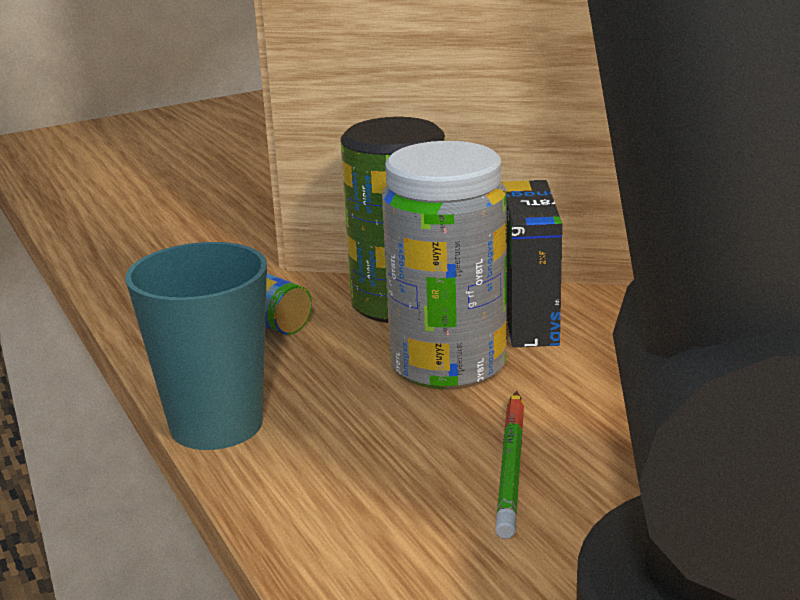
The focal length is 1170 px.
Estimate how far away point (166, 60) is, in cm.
122.9
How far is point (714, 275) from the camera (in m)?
0.381
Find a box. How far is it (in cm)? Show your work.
Pixel: (533, 264)
Edges: (530, 180), (537, 346)
Apparent span = sqrt((537 - 530)^2 + (346 - 180)^2) = 166 px
Actual span ≈ 10.8 cm
Depth = focal length * actual span / apparent span = 1170 * 10.8 / 166 = 76.1 cm
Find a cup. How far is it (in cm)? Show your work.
Pixel: (204, 338)
Edges: (196, 243), (196, 448)
Apparent span = 448 - 243 = 205 px
Actual span ≈ 11.3 cm
Depth = focal length * actual span / apparent span = 1170 * 11.3 / 205 = 64.5 cm
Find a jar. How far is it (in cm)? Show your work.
Pixel: (445, 263)
Edges: (443, 141), (445, 389)
Apparent span = sqrt((445 - 443)^2 + (389 - 141)^2) = 248 px
Actual span ≈ 14.3 cm
Depth = focal length * actual span / apparent span = 1170 * 14.3 / 248 = 67.5 cm
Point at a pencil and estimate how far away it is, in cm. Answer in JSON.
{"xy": [510, 468], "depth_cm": 59.3}
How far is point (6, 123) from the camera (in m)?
1.176
